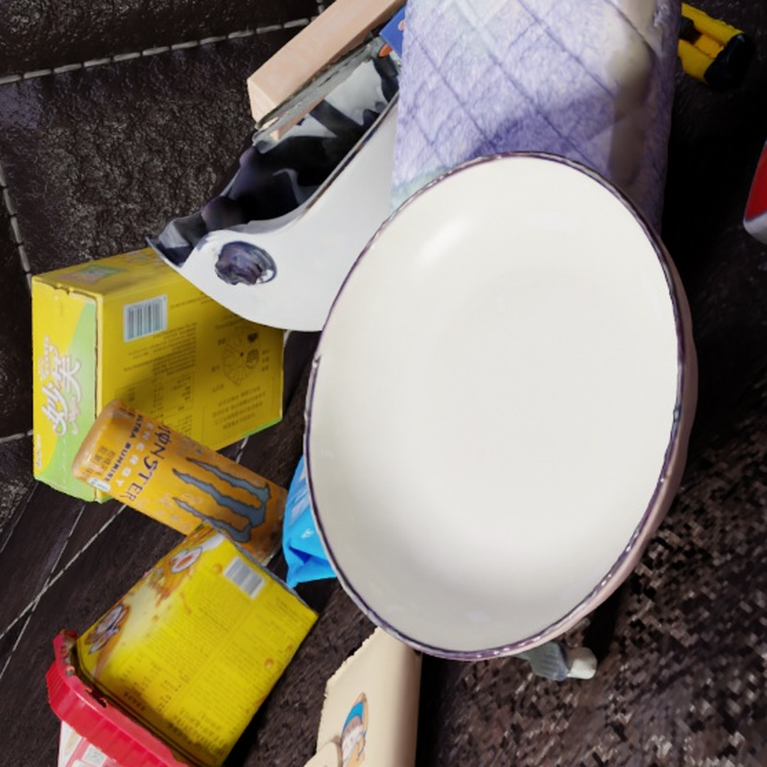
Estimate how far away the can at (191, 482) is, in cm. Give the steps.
Edges: (86, 434), (280, 534)
True size ≈ 14.8 cm
Apparent size = √((280 - 86)² + (534 - 434)²) = 218 px
Focal length ≈ 1260 px
Depth = focal length × true size / apparent size = 1260 × 14.8 / 218 = 85.5 cm
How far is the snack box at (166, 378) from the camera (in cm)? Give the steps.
Edges: (107, 257), (105, 500)
True size ≈ 18.5 cm
Apparent size = √((107 - 105)² + (500 - 257)²) = 243 px
Depth = focal length × true size / apparent size = 1260 × 18.5 / 243 = 95.9 cm
